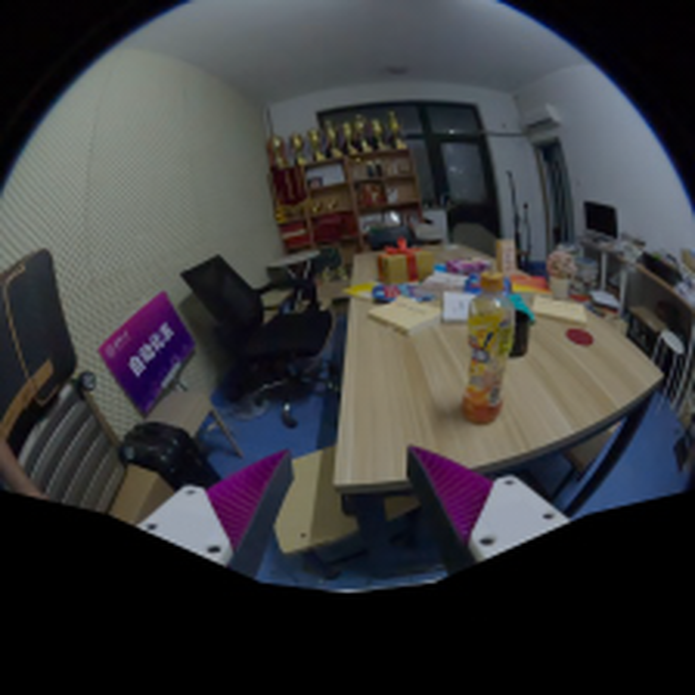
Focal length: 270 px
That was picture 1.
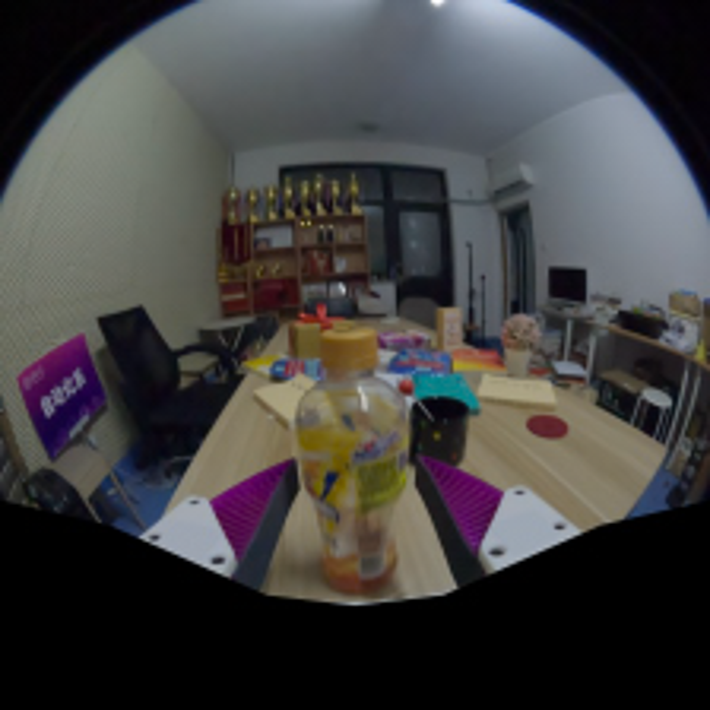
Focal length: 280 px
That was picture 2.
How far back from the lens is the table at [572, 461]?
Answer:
The photo places the table at [572, 461] at a depth of 30cm.
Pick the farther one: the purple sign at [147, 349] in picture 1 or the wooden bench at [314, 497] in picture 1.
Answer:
Looking at the purple sign at [147, 349] in picture 1 and the wooden bench at [314, 497] in picture 1, the one further back is the purple sign.
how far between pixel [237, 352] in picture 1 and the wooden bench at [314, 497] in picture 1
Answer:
The wooden bench at [314, 497] in picture 1 lies at a distance from pixel [237, 352] in picture 1 of about 93cm.
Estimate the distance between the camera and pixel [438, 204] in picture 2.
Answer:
Pixel [438, 204] in picture 2 is at a depth of 336cm.
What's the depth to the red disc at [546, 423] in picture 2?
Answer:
Measured from the camera, the red disc at [546, 423] in picture 2 is 42cm away.
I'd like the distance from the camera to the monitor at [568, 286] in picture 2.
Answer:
Measured from the camera, the monitor at [568, 286] in picture 2 is 212cm away.
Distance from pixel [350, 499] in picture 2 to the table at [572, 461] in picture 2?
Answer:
Measured in 3D, the distance from the table at [572, 461] in picture 2 to pixel [350, 499] in picture 2 is 38cm.
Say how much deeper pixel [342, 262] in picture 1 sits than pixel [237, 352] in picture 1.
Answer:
Behind pixel [237, 352] in picture 1, at a greater camera distance, sits pixel [342, 262] in picture 1, by 182cm.
